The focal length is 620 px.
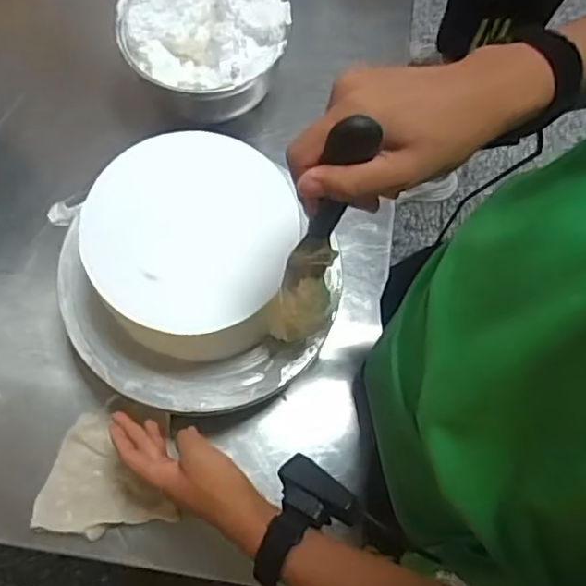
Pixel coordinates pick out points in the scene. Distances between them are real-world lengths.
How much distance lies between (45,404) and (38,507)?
0.119 meters

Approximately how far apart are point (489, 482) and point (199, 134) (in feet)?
1.253

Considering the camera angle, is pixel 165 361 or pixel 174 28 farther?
pixel 174 28

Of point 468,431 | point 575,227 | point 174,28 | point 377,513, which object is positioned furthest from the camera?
point 174,28

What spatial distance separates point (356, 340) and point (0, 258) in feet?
1.728

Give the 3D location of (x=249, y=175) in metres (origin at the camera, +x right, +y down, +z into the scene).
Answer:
(-0.042, -0.107, 0.567)

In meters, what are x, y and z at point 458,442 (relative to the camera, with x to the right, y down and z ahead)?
(0.108, 0.100, 0.414)

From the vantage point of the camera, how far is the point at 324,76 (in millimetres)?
859

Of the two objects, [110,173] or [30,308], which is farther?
[30,308]

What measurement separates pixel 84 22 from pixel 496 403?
1.006m

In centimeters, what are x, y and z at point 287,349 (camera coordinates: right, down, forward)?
(-0.7, 5.7, 61.4)

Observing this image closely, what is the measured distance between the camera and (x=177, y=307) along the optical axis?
1.693 ft

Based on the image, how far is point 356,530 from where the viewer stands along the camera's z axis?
0.504 metres

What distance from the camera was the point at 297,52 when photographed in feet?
2.818

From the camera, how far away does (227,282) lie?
53.2 centimetres

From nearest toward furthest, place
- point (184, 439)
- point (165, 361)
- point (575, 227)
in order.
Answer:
point (575, 227)
point (184, 439)
point (165, 361)

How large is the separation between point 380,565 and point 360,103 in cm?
33.2

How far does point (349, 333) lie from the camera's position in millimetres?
979

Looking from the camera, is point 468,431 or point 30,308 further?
point 30,308

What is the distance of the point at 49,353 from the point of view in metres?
0.710

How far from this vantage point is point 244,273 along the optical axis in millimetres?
536

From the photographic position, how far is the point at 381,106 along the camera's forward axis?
35.1cm

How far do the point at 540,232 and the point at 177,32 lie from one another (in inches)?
21.55
